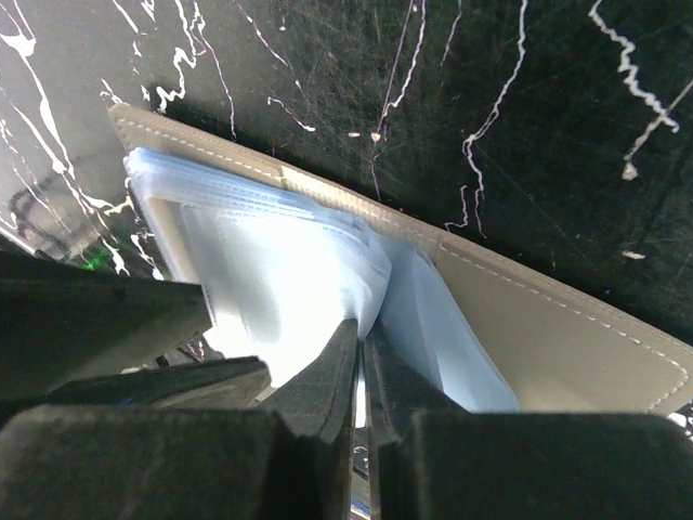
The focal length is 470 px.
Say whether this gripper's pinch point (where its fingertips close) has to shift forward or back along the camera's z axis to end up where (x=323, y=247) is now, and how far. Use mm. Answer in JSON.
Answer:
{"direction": "back", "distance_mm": 27}

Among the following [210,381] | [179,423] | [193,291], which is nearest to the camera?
[179,423]

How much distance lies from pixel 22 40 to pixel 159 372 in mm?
117

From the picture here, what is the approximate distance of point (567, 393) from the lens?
116mm

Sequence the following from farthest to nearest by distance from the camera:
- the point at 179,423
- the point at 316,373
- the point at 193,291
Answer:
the point at 193,291 > the point at 316,373 > the point at 179,423

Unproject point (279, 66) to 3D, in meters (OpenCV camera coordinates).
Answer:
(-0.014, -0.041, 0.099)

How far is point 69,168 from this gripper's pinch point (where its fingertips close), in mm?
146

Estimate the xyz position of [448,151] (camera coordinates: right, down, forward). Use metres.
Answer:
(0.020, -0.021, 0.090)

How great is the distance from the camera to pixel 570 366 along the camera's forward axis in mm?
109

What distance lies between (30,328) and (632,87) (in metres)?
0.133

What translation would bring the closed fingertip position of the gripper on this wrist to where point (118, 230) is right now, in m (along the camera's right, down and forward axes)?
(-0.111, -0.034, 0.073)

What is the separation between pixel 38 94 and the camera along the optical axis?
17.1 centimetres

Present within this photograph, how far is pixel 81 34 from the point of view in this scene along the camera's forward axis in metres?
0.131

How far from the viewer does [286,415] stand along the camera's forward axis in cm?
7.4

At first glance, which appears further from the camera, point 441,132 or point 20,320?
point 20,320

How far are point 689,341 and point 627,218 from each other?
0.104ft

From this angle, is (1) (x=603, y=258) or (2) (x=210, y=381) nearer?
(1) (x=603, y=258)

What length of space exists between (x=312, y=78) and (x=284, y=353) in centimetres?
9.9

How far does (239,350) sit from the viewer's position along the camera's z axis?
0.175 meters

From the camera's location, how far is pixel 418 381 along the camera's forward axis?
9.1 centimetres

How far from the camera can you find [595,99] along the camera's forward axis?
6.9 centimetres

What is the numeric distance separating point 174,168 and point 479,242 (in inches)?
3.31

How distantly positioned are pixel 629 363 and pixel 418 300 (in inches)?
1.89

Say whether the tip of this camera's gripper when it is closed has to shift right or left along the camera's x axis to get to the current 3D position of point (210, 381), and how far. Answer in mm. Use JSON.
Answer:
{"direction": "left", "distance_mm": 39}

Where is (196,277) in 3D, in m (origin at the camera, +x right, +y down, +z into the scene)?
(-0.049, 0.006, 0.157)

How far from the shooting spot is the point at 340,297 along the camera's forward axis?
13.1 centimetres
